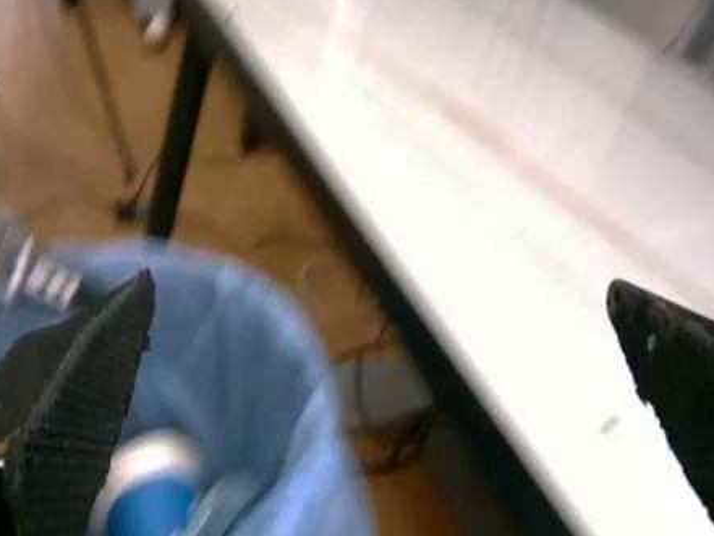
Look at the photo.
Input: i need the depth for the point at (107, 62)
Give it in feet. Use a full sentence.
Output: In camera coordinates, the point at (107, 62) has a depth of 5.3 feet.
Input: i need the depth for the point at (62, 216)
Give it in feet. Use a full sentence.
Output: In camera coordinates, the point at (62, 216) has a depth of 3.9 feet.
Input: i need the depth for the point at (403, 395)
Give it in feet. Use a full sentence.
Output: In camera coordinates, the point at (403, 395) has a depth of 4.0 feet.
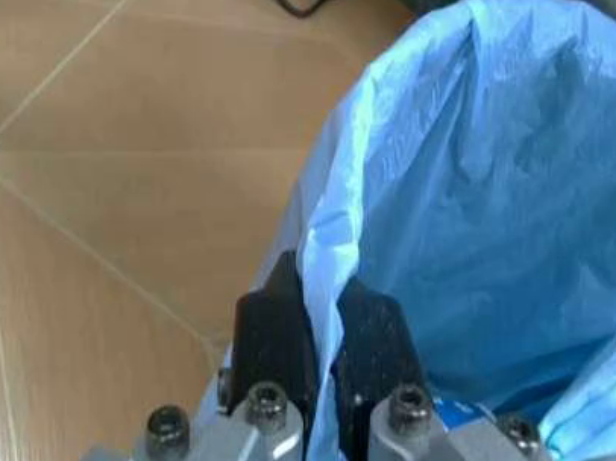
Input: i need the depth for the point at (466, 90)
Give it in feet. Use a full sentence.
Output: In camera coordinates, the point at (466, 90) has a depth of 0.5 feet.
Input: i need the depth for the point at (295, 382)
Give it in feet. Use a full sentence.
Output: In camera coordinates, the point at (295, 382) has a depth of 0.3 feet.
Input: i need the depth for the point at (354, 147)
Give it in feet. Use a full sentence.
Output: In camera coordinates, the point at (354, 147) has a depth of 0.4 feet.
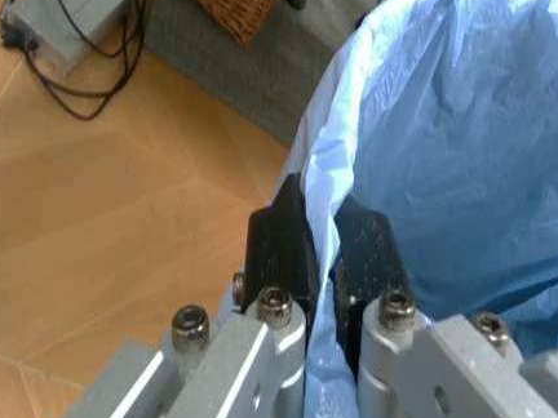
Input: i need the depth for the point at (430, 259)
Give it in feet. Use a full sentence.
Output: In camera coordinates, the point at (430, 259) has a depth of 0.7 feet.
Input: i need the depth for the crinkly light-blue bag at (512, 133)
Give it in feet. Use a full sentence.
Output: In camera coordinates, the crinkly light-blue bag at (512, 133) has a depth of 0.6 feet.
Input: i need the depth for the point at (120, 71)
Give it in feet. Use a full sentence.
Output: In camera coordinates, the point at (120, 71) has a depth of 3.1 feet.
